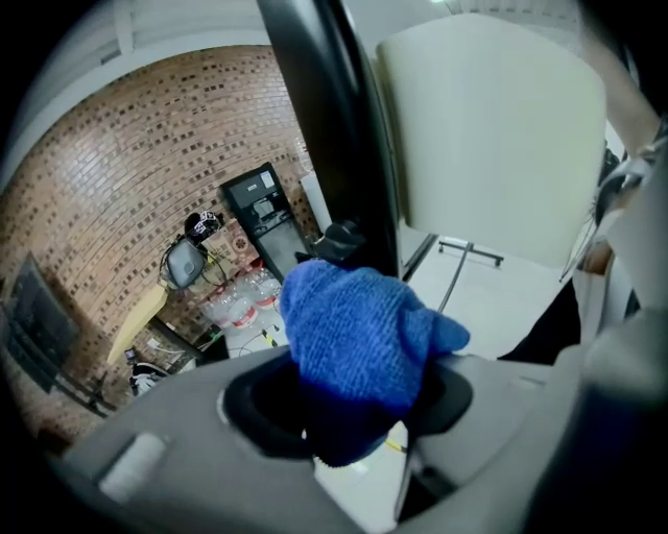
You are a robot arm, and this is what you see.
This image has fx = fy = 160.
the point at (479, 301)/the point at (303, 209) farther from lens: The point at (303, 209)
the point at (218, 166)/the point at (404, 391) farther from lens: The point at (218, 166)
the point at (266, 267)/the point at (432, 305) farther from lens: The point at (266, 267)
the point at (245, 252) range from camera: 868 millimeters
direct distance the point at (245, 252)–the point at (218, 166): 708 millimeters
distance between the point at (432, 305) and the point at (266, 267): 1071 millimeters
